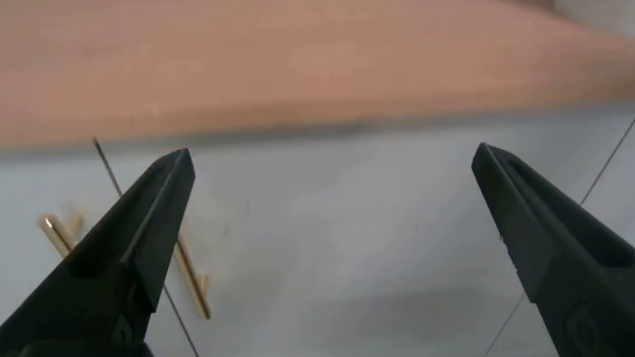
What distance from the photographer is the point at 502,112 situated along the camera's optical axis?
0.258 metres

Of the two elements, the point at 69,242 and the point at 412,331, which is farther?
the point at 412,331

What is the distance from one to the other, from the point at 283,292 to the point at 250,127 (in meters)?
0.216

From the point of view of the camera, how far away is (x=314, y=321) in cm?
44.1

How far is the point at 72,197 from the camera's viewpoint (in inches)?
10.12

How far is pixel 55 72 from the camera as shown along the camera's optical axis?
0.254 meters

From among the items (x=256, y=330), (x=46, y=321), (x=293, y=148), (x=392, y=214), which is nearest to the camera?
(x=46, y=321)

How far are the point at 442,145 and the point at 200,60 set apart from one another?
0.183 metres

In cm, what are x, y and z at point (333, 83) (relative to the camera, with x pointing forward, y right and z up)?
(24.2, 1.0, 6.0)

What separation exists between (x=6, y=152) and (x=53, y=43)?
0.390 ft

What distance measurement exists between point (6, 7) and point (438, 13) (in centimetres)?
43.1

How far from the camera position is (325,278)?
37.7cm

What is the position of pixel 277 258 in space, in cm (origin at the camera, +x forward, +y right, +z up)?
(34.2, -3.6, -7.2)

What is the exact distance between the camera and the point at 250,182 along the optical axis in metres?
0.270

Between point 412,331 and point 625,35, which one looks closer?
point 625,35

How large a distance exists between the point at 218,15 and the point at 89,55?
121 millimetres

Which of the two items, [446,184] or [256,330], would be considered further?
[256,330]

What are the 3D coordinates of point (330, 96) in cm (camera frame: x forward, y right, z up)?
(22.9, 0.8, 4.9)

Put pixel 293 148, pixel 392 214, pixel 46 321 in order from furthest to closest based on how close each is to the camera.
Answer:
pixel 392 214
pixel 293 148
pixel 46 321

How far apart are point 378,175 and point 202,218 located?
0.453ft

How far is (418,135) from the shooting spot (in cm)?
26.1

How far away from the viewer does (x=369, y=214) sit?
1.033ft

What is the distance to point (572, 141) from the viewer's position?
0.291m
